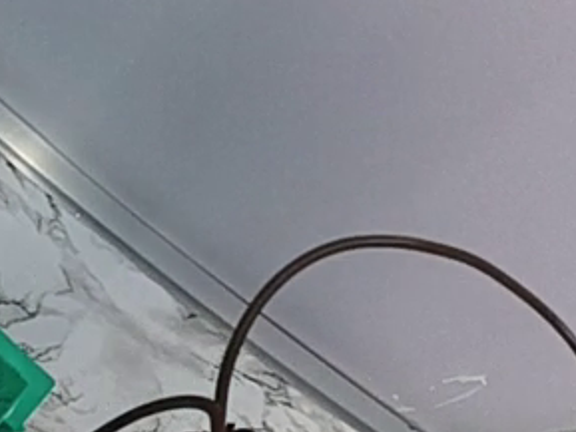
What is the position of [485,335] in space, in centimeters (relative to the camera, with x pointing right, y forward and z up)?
(12.2, 41.1, -7.5)

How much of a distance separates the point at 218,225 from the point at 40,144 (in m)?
0.126

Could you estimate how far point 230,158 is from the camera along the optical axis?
0.373 m

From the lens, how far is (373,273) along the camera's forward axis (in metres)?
0.403

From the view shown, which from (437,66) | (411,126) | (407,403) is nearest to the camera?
(437,66)

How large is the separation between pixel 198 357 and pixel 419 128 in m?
0.219

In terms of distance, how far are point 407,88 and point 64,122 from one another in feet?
0.725

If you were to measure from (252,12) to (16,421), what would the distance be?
0.212 meters

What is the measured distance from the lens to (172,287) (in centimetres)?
44.5

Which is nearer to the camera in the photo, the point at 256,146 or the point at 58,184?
the point at 256,146

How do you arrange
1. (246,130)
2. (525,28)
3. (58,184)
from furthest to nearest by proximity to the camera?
(58,184), (246,130), (525,28)

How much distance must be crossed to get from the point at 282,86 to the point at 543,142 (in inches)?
4.85

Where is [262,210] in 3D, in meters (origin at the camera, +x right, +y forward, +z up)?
(-0.015, 0.397, 0.004)

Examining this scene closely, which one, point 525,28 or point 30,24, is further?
point 30,24

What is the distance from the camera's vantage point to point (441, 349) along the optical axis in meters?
0.438

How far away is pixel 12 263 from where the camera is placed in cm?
38.5

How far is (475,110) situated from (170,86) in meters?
0.155

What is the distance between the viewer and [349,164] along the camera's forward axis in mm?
342

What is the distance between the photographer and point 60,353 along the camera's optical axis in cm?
38.6

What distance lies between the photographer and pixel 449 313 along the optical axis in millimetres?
406

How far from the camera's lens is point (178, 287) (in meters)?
0.448

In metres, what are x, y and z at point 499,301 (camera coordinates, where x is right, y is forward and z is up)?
(0.120, 0.381, -0.051)

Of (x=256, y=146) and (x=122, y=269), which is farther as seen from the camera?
(x=122, y=269)
